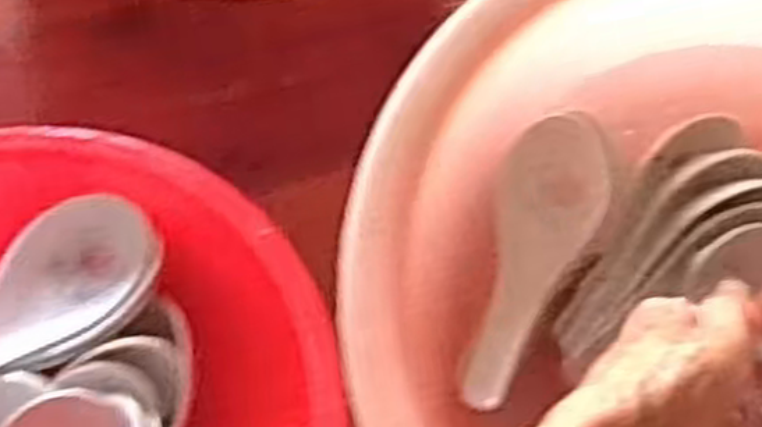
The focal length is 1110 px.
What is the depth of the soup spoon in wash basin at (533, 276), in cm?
45.7
